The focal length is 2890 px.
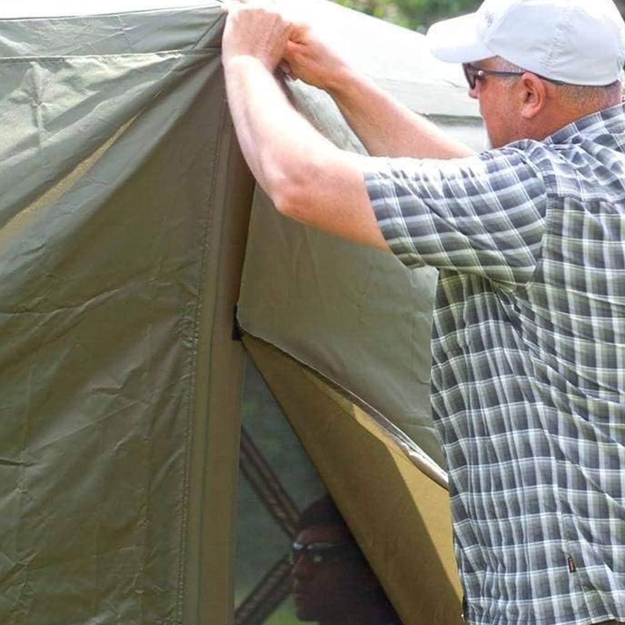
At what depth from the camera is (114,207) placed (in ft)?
16.9

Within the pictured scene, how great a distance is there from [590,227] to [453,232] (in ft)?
0.73

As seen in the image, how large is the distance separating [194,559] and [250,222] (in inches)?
25.4

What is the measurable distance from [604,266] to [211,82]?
0.96 metres

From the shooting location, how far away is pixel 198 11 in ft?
16.7

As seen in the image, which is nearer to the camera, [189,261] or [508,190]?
[508,190]

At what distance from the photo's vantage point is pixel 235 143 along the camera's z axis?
5213 millimetres

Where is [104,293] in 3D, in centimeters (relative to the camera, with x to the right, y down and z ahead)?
(-38, -3, 522)

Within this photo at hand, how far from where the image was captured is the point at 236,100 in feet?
15.8

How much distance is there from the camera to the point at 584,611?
14.8 feet

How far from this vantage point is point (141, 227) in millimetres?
5224

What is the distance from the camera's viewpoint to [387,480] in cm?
569

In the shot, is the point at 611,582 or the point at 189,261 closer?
the point at 611,582

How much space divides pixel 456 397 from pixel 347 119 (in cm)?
74

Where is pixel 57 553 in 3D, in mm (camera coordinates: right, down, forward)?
(-462, 436, 5242)

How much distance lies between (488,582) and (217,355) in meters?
0.92

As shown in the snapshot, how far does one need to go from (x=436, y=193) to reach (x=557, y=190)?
187 mm

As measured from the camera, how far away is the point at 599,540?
4.55m

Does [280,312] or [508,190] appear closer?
[508,190]

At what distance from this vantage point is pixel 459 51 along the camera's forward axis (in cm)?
483

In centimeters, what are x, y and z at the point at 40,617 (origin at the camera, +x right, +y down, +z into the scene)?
(-49, 55, 524)
